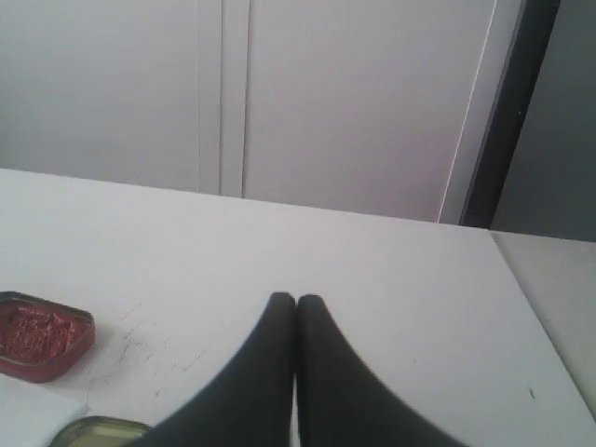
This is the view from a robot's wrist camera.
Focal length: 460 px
Prompt: Give me the depth of the red tin @ (x=42, y=335). Tell me briefly.
Response: Close to 46.0 cm.

Prompt: What's the camera depth reading for the point at (x=35, y=355)? Tell me briefly.
Response: 43.3 cm.

Prompt: How far into the scene is the point at (x=498, y=392), counting from the camera? Tell me briefly.
Response: Depth: 44.1 cm.

Prompt: Can you tell if the point at (x=430, y=366) is more than 65 cm away from the camera? Answer yes or no.
Response: No.

Prompt: Any idea how far the red tin @ (x=42, y=335) is from the point at (x=367, y=411)? Tell me briefly.
Response: My estimate is 48.6 cm.

Prompt: I'd like to know which is nearer the camera: the point at (x=236, y=141) or the point at (x=367, y=411). Tell me briefly.
Response: The nearer one is the point at (x=367, y=411).

Prompt: Please report the distance between the lens and the point at (x=491, y=101). Tell me briefly.
Response: 91.4 cm from the camera.

